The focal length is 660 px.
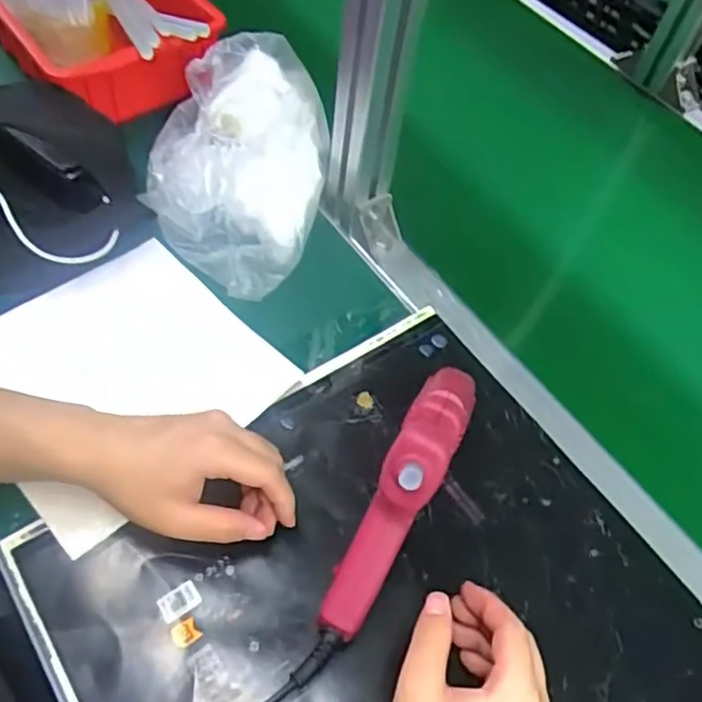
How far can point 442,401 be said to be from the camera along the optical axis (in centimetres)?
38.7

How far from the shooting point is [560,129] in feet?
2.91

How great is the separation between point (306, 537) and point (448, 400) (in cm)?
14.3

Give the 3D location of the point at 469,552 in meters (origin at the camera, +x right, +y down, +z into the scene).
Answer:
(0.081, 0.137, 0.448)

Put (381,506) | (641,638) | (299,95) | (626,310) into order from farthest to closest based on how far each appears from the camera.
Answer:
(626,310) → (299,95) → (641,638) → (381,506)

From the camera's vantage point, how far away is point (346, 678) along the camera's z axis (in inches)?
15.76

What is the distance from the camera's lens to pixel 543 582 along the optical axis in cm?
43.8

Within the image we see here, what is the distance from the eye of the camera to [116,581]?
0.41m

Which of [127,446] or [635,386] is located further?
[635,386]

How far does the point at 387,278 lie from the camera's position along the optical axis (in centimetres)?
56.4

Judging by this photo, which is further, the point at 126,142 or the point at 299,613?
the point at 126,142

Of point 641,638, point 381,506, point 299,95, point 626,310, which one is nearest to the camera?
point 381,506

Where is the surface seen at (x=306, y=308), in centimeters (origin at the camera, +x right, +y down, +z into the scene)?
(-3.6, -3.5, 54.4)

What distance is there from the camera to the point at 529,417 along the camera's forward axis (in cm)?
50.2

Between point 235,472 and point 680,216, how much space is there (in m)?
0.66

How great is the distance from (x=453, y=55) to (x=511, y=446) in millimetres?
655

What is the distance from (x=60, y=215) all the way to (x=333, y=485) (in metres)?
0.32

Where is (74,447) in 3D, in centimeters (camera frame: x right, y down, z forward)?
(-16.4, 5.7, 39.0)

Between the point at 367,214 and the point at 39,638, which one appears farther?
the point at 367,214

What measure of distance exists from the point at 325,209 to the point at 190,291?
0.484 feet

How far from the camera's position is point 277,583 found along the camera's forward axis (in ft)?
1.39

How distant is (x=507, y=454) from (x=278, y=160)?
0.31 m

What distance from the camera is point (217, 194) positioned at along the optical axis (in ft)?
1.72
